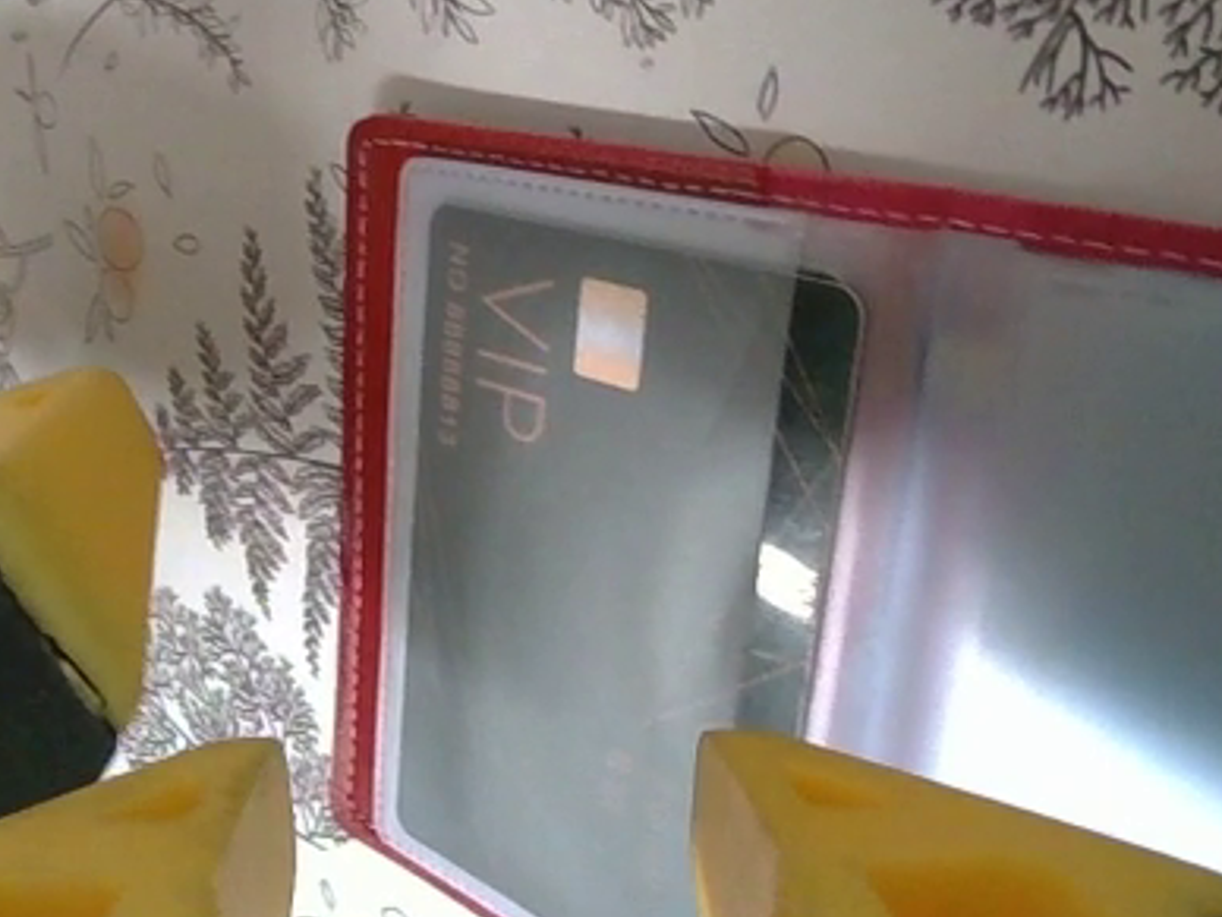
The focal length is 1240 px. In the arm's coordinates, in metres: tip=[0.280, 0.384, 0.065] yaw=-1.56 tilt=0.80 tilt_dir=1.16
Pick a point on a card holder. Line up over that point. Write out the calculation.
Card holder: pixel (829, 461)
Going straight down, the gripper lands at: (803, 610)
Offset right in the picture ≈ 0.003 m
Offset up in the picture ≈ 0.016 m
Picture right, in the arm's axes = (cos(yaw), sin(yaw)) = (cos(-1.56), sin(-1.56)) = (0.011, -1.000)
Picture up, in the arm's axes = (-sin(yaw), cos(yaw)) = (1.000, 0.011)
Move = offset right × picture right + offset up × picture up = 0.003 × (0.011, -1.000) + 0.016 × (1.000, 0.011) = (0.016, -0.003) m
New position = tip + move = (0.280, 0.384) + (0.016, -0.003) = (0.296, 0.381) m
Length of the move = √(0.016² + (-0.003)²) = 0.016 m
Lined up before moving (within 0.02 m)? 0.016 < 0.02, so yes
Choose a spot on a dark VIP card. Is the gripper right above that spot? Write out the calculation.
Dark VIP card: pixel (599, 471)
Going straight down, the gripper lands at: (803, 610)
Offset right in the picture ≈ -0.027 m
Offset up in the picture ≈ 0.010 m
Picture right, in the arm's axes = (cos(yaw), sin(yaw)) = (cos(-1.56), sin(-1.56)) = (0.011, -1.000)
Picture up, in the arm's axes = (-sin(yaw), cos(yaw)) = (1.000, 0.011)
Move = offset right × picture right + offset up × picture up = -0.027 × (0.011, -1.000) + 0.010 × (1.000, 0.011) = (0.010, 0.027) m
New position = tip + move = (0.280, 0.384) + (0.010, 0.027) = (0.290, 0.411) m
Length of the move = √(0.010² + 0.027²) = 0.029 m
Lined up (within 0.02 m)? 0.029 ≥ 0.02, so no
